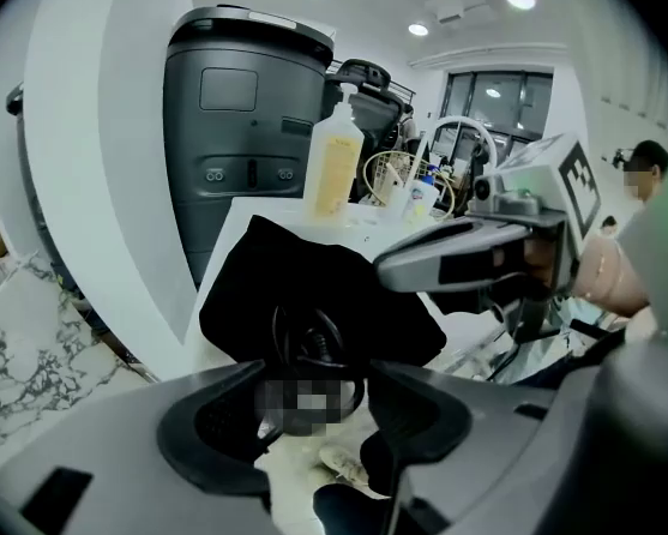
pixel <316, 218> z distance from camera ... 41.8 centimetres
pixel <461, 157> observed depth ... 376.6 centimetres
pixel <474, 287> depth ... 9.9 centimetres
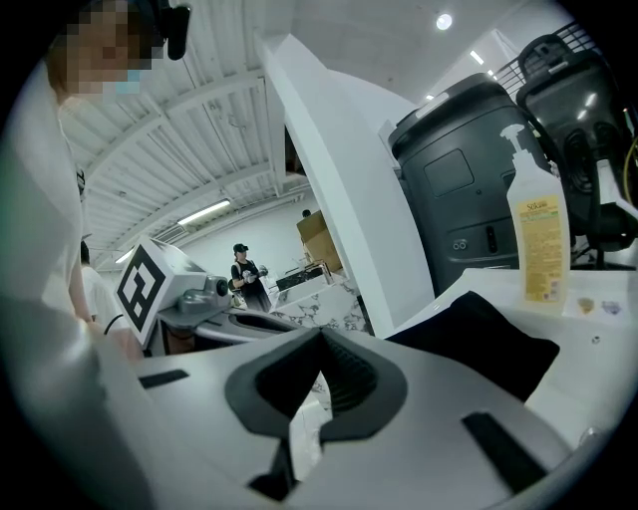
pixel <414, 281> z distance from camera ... 52.1 centimetres
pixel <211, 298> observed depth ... 12.1 centimetres
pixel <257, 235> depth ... 364.1 centimetres
